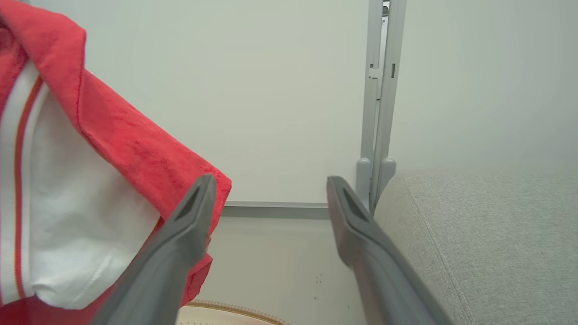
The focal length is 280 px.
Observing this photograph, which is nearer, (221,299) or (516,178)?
(516,178)

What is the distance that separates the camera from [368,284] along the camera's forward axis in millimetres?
74

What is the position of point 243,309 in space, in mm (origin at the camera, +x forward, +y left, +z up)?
(486, 81, -261)

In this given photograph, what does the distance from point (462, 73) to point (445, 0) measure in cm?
17.9

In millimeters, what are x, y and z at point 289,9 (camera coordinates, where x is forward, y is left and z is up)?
(698, -1, 385)

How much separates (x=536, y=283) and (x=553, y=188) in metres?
0.202

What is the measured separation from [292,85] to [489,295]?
2.043 feet

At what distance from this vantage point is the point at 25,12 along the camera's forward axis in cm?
13.5

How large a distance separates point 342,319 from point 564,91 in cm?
77.5

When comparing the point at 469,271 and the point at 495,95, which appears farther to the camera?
the point at 495,95

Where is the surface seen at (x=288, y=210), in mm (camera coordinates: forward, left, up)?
(1014, 3, -174)

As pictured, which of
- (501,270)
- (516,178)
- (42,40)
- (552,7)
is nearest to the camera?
(42,40)

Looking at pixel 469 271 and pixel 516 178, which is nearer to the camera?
pixel 469 271

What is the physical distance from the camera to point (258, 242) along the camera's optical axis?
0.867 meters

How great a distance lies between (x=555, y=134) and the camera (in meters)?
0.770

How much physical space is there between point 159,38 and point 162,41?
1.1 centimetres

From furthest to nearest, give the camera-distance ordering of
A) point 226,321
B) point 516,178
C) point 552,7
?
1. point 552,7
2. point 226,321
3. point 516,178

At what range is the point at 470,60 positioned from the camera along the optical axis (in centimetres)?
71.6

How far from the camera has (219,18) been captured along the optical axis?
71.5 cm

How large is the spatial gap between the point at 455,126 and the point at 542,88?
210mm

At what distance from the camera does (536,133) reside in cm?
77.3

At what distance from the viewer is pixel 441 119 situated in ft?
2.561

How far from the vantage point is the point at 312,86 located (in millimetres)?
773
